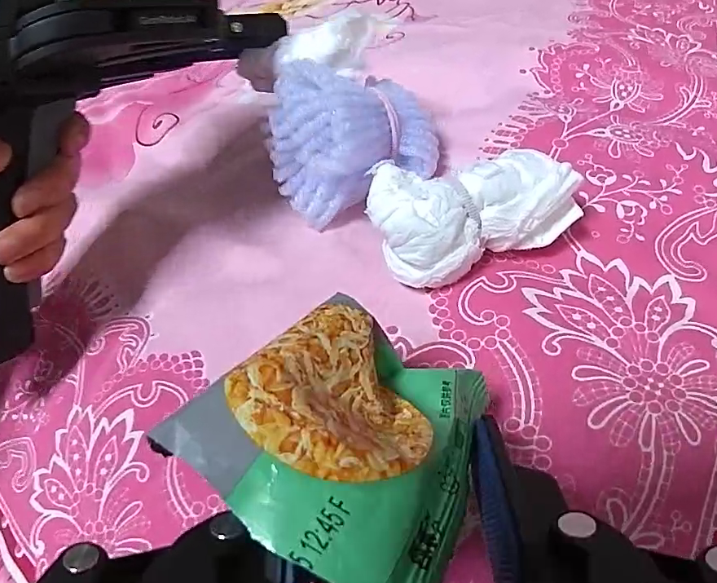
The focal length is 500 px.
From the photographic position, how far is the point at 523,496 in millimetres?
81

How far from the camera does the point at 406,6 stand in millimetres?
391

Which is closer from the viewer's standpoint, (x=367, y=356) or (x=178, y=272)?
(x=367, y=356)

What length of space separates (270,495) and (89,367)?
168 millimetres

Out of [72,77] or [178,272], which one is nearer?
[72,77]

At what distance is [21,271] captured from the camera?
0.581ft

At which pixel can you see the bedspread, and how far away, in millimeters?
(647, 99), 229 millimeters

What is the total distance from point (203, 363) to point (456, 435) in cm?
11.9

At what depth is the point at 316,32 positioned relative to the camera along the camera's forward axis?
21.9 centimetres

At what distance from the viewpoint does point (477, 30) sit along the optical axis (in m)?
0.318

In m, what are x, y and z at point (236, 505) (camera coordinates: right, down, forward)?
(-0.020, 0.034, 0.073)

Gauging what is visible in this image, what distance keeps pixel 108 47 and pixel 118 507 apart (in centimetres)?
16.3

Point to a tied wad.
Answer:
[468,218]

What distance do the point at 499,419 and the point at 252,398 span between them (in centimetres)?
8.5

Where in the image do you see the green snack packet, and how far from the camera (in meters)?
(353, 466), 0.080 meters

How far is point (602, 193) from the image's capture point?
197mm

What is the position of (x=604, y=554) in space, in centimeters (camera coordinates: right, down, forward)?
(3.8, 4.1, 6.3)

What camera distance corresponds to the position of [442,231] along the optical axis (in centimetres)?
16.9

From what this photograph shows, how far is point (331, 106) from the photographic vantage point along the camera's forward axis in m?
0.202

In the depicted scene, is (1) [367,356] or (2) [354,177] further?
(2) [354,177]
